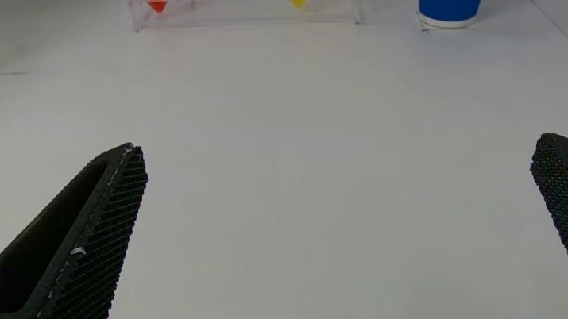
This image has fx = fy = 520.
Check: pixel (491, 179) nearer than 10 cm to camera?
no

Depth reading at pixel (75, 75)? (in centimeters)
47.3 cm

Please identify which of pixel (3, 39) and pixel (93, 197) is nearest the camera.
pixel (93, 197)

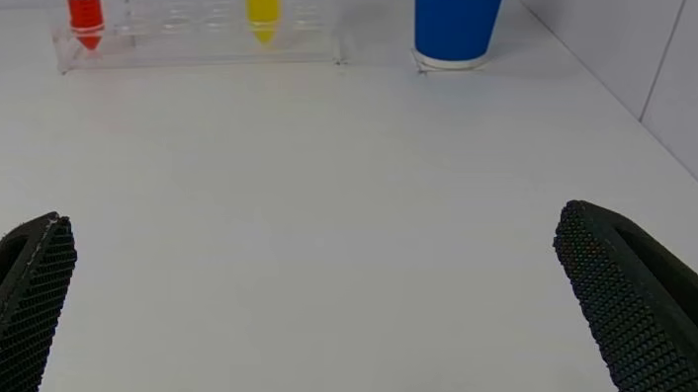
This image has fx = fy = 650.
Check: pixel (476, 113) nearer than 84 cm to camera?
yes

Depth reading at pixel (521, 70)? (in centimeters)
54.6 cm

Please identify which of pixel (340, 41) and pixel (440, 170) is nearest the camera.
pixel (440, 170)

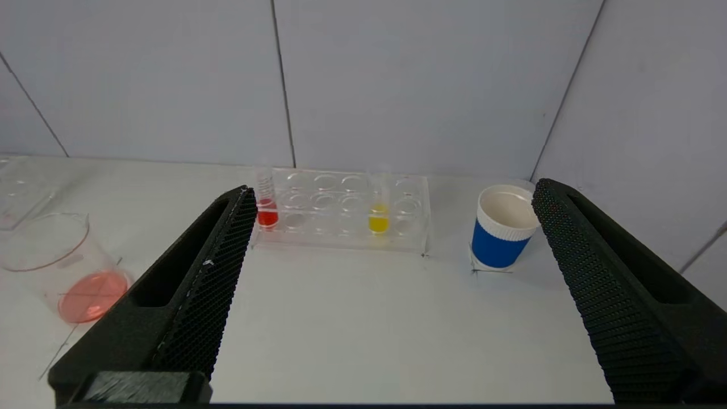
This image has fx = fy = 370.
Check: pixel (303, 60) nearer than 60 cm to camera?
yes

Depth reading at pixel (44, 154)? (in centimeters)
63.9 cm

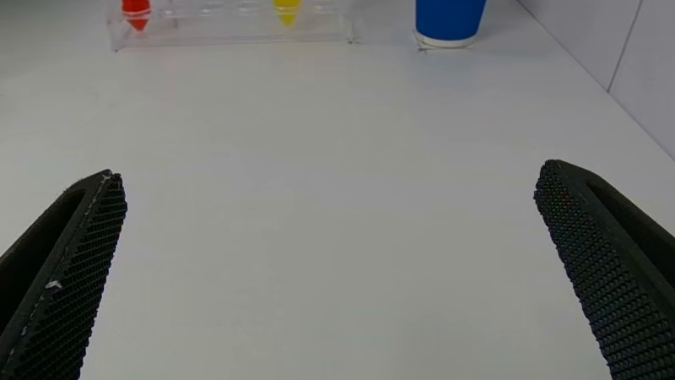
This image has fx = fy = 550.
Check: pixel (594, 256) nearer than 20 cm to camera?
yes

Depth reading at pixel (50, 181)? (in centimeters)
35.3 cm

